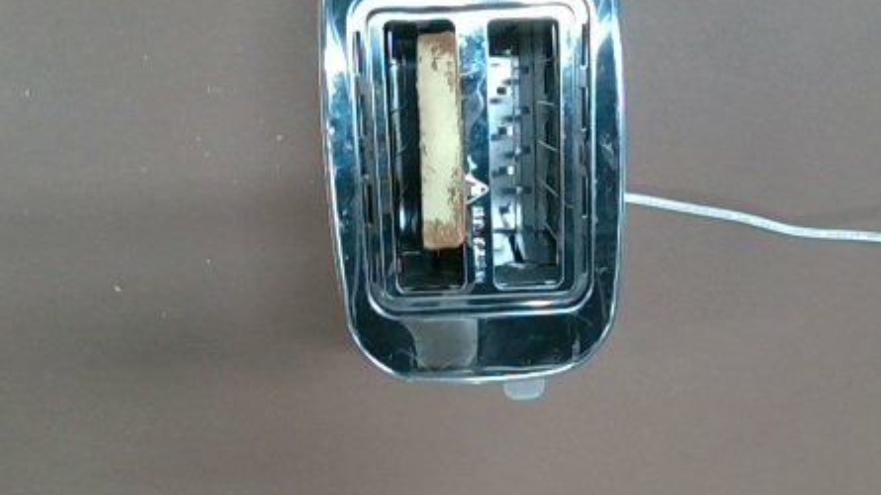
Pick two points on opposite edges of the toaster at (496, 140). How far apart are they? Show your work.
True size ≈ 15.4 cm
Opposite edges: (325, 149), (623, 135)
Size in pixels = √((623 - 325)² + (149 - 135)²) = 298 px
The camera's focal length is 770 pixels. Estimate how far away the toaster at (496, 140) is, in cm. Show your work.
Distance = focal length · true size / size in pixels = 770 · 15.4 / 298 = 39.8 cm
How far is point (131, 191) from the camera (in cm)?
56.6
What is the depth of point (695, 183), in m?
0.584
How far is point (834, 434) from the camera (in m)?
0.638
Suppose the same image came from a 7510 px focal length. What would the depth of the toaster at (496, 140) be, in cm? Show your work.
Distance = focal length · true size / size in pixels = 7510 · 15.4 / 298 = 388.1 cm
